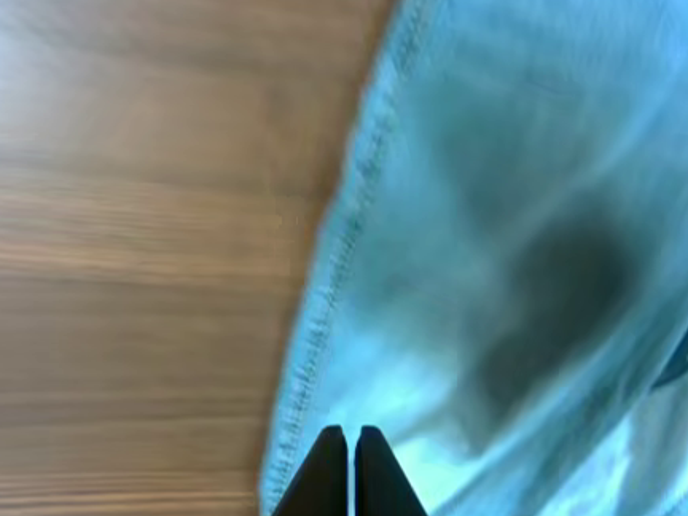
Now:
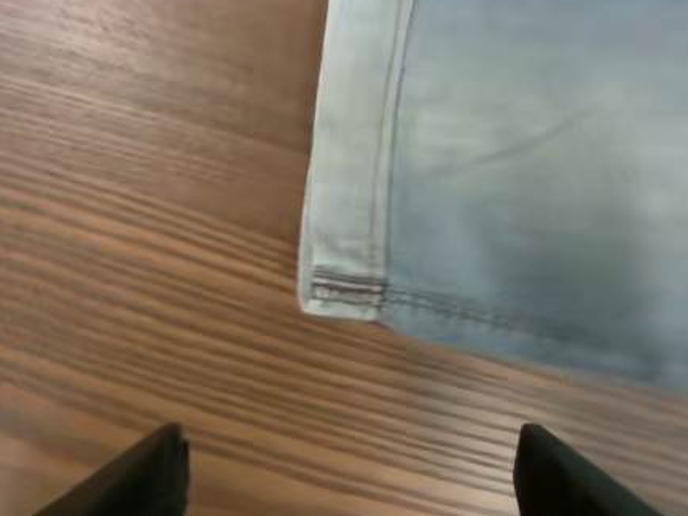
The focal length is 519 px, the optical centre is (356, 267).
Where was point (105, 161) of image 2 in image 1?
[99, 457]
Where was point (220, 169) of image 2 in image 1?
[188, 439]
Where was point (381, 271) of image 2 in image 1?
hidden
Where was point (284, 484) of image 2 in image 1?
out of view
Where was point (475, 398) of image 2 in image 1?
out of view
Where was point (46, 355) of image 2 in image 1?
out of view
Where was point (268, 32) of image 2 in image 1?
[203, 349]
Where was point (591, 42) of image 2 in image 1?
[443, 294]
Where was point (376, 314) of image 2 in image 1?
hidden
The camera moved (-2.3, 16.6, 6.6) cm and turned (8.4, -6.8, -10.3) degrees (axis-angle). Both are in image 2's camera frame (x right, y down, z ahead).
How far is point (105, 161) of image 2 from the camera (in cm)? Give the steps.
Same point in image 1: (99, 457)
Lens distortion: small
Corrected for the turn = (99, 457) rotated by (-8.4, 6.8, 10.3) degrees = (123, 490)
Disparity in y = 490 − 161 = 329 px
Pixels from centre = 490 − 267 = 223 px
Depth = (focal length × move down − pixels from centre × move ahead) / disparity = (519 × 16.6 − 223 × 6.6) / 329 = (8615.4 − 1471.8) / 329 = 7143.6 / 329 = 21.7 cm
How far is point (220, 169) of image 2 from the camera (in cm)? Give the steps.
Same point in image 1: (188, 439)
Lens distortion: small
Corrected for the turn = (188, 439) rotated by (-8.4, 6.8, 10.3) degrees = (211, 491)
Disparity in y = 491 − 169 = 322 px
Pixels from centre = 491 − 267 = 224 px
Depth = (focal length × move down − pixels from centre × move ahead) / disparity = (519 × 16.6 − 224 × 6.6) / 322 = (8615.4 − 1478.4) / 322 = 7137 / 322 = 22.2 cm
